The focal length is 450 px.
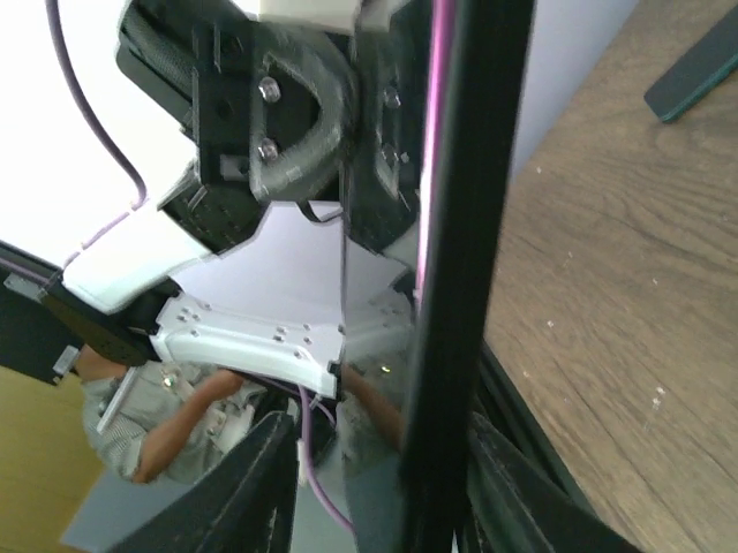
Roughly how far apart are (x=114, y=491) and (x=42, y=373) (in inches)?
116.76

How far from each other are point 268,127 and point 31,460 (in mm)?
3862

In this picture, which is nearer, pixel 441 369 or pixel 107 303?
pixel 441 369

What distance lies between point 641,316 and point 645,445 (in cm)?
10.1

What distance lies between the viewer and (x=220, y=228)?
31.7cm

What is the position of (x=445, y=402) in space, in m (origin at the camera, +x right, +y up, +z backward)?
(0.014, -0.022, -0.080)

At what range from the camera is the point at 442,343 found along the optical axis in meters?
0.075

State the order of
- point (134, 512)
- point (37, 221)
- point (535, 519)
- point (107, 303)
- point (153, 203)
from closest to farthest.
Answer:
1. point (535, 519)
2. point (153, 203)
3. point (107, 303)
4. point (37, 221)
5. point (134, 512)

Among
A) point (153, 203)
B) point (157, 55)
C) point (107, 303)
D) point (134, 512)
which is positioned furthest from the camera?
point (134, 512)

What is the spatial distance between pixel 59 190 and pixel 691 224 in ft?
2.663

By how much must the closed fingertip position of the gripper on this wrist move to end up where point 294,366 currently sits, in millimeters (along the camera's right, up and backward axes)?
(-74, -57, -357)

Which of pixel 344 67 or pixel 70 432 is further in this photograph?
pixel 70 432

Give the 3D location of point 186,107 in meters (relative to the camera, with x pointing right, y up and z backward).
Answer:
(-0.106, 0.099, -0.262)

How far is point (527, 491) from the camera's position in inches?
2.52

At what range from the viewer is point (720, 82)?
1.303ft

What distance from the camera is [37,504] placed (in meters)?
2.970

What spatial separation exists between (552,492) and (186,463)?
64.60 inches

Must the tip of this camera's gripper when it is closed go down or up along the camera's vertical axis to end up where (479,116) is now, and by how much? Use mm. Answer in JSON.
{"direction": "up", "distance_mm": 55}

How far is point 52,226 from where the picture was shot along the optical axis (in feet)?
2.340

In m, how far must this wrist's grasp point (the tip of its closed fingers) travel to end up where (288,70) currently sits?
0.115

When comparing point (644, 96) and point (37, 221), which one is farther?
point (37, 221)

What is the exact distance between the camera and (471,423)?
3.31 inches

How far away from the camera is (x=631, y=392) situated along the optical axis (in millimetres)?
327

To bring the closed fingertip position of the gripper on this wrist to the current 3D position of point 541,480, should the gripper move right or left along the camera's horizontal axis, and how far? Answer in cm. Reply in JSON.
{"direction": "right", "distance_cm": 2.4}

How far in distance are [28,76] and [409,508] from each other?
78.6 cm

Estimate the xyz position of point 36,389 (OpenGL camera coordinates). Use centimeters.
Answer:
(-226.5, -78.0, -305.0)

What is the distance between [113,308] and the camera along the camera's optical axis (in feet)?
1.409
